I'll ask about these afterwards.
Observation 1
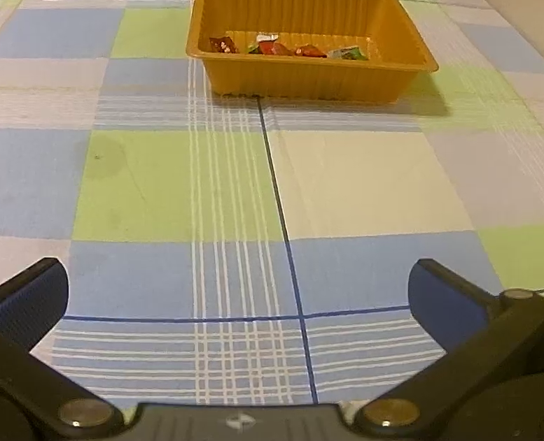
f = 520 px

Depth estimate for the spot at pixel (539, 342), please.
8.5 cm.

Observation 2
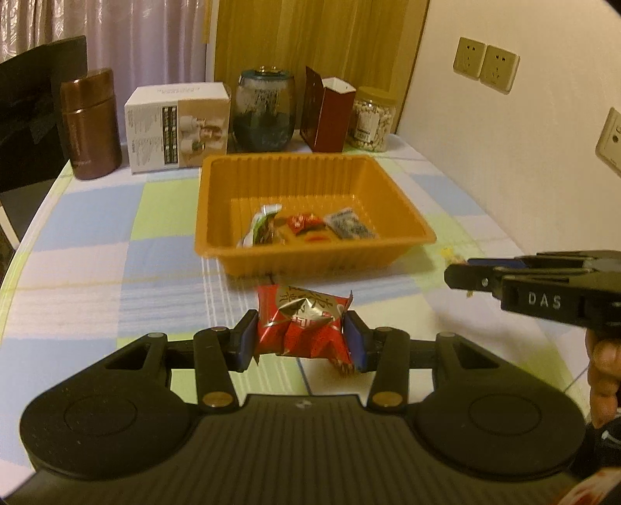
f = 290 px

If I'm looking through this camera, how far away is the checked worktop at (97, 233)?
33.1 cm.

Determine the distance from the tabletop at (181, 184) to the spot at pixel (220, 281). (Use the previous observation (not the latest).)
11.1 cm.

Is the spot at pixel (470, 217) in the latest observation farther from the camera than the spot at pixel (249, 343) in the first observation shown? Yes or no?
Yes.

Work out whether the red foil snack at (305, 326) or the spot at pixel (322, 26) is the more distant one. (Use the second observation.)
The spot at pixel (322, 26).

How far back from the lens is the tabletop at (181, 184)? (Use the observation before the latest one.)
46.1 cm.

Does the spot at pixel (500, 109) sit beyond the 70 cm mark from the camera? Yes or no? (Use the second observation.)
No.

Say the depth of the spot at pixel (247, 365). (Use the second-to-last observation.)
34.9 cm.

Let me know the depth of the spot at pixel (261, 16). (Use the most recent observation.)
44.8 cm.

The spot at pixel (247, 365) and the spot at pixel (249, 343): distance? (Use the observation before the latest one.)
1.7 cm.

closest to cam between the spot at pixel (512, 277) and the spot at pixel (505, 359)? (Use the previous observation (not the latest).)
The spot at pixel (505, 359).

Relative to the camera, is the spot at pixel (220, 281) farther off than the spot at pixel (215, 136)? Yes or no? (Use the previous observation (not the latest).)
No.

